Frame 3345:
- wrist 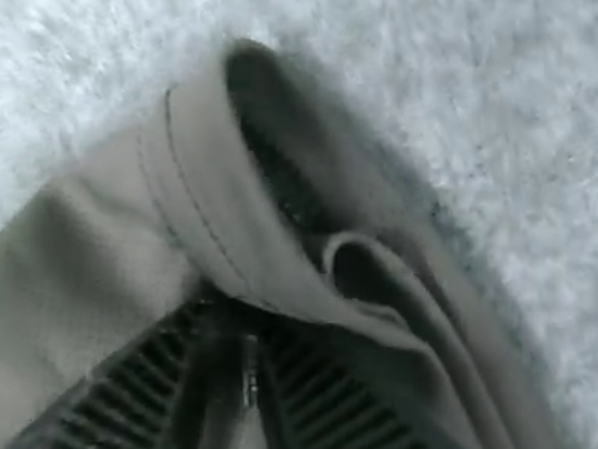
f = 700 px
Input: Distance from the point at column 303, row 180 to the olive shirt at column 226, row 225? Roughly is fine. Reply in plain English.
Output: Approximately 15 mm.
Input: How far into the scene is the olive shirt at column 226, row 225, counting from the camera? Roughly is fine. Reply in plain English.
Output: It's about 111 mm away.
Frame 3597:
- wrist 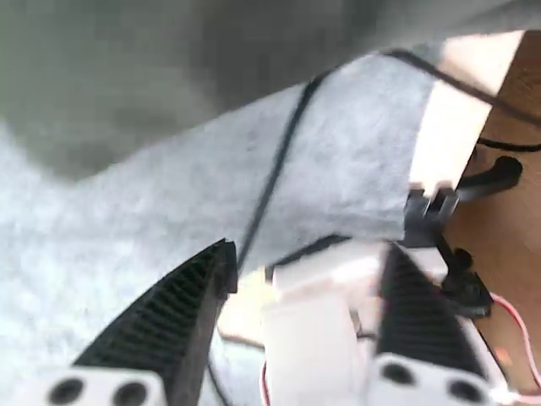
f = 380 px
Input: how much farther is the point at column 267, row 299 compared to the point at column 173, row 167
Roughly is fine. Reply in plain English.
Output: The point at column 267, row 299 is farther by 63 mm.
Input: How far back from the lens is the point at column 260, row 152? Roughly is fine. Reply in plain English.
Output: The depth is 147 mm.
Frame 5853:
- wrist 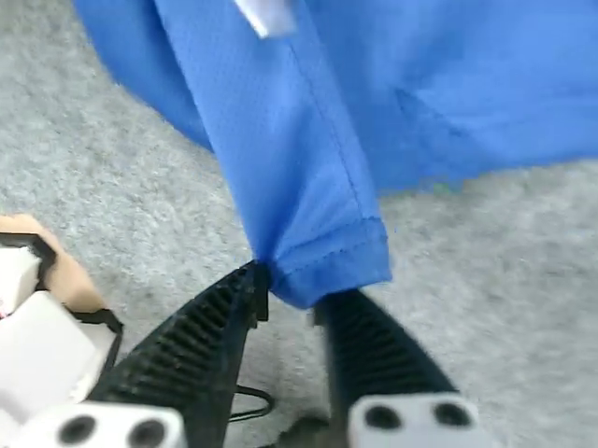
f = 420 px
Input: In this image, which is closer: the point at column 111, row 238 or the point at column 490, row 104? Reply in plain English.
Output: the point at column 490, row 104
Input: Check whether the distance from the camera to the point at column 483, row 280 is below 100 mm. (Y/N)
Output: N
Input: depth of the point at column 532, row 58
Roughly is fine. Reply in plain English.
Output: About 133 mm from the camera.
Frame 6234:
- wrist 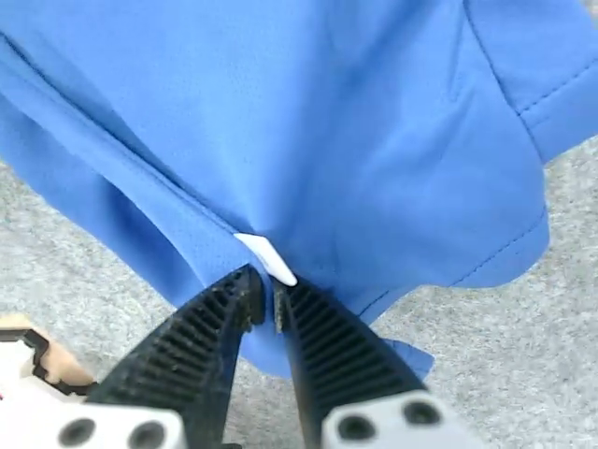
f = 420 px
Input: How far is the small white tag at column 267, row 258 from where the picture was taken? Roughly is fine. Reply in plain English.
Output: Maybe 140 mm.
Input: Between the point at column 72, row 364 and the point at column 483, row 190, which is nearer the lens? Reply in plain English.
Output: It looks like the point at column 483, row 190 is nearer.
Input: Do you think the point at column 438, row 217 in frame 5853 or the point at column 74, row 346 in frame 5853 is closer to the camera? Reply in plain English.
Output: The nearer one is the point at column 438, row 217 in frame 5853.
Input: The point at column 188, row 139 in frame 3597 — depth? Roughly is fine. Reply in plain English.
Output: Roughly 144 mm.
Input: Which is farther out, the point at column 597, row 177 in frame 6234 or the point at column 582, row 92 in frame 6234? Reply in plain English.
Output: The farther one is the point at column 597, row 177 in frame 6234.
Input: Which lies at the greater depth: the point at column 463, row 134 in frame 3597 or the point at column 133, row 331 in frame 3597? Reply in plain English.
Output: The point at column 463, row 134 in frame 3597 is deeper.
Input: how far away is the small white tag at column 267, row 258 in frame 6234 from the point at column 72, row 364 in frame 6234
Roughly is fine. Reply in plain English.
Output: approx 180 mm
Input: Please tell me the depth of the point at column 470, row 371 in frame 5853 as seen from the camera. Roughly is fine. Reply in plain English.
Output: Around 207 mm.
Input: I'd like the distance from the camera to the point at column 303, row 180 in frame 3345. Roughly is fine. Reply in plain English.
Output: Depth: 115 mm.
